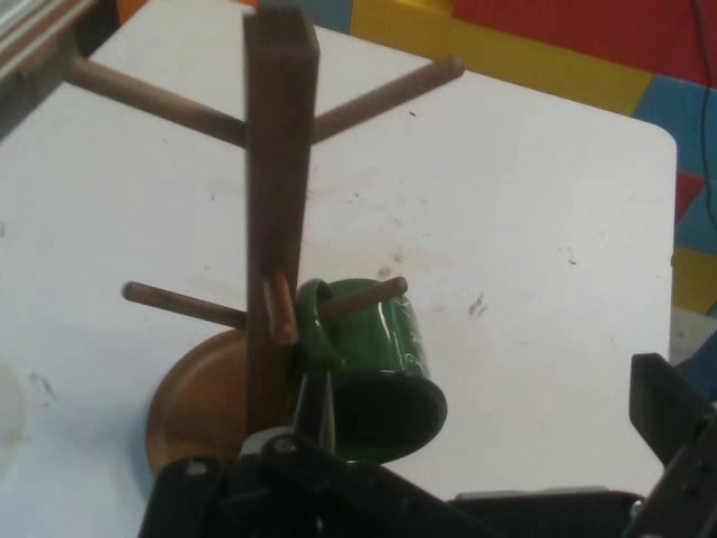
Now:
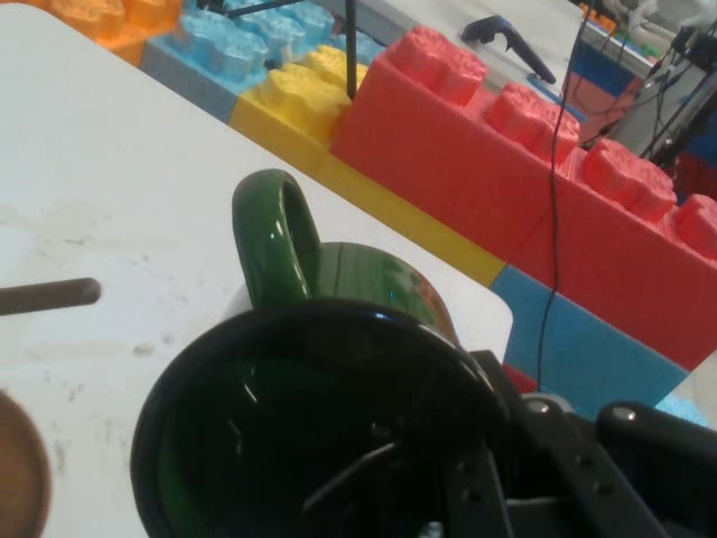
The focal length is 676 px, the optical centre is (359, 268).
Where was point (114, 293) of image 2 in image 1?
[345, 232]
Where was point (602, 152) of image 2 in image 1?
out of view
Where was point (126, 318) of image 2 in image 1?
[362, 250]
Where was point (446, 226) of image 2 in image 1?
[585, 55]
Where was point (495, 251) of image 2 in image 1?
[641, 65]
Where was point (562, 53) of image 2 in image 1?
out of view
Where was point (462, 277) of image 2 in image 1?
[619, 118]
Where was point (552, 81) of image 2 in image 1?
out of view
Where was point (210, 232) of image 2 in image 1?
[393, 154]
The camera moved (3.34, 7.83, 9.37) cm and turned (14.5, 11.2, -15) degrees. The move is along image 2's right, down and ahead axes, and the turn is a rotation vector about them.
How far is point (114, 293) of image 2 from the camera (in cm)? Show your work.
Match in image 1: (345, 232)
Lens distortion: small
Without the rotation = (345, 232) rotated by (-14.5, -11.2, 15) degrees = (197, 384)
Shift in y = 384 - 293 = 91 px
Pixels from centre = 384 - 268 = 116 px
Depth = (focal length * move down - pixels from centre * move ahead) / shift = (676 * 7.83 - 116 * 9.37) / 91 = (5293.08 - 1086.92) / 91 = 4206.16 / 91 = 46.2 cm
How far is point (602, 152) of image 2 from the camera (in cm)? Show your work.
Match in image 1: out of view, so can't triangulate
Estimated depth ~ 89.0 cm
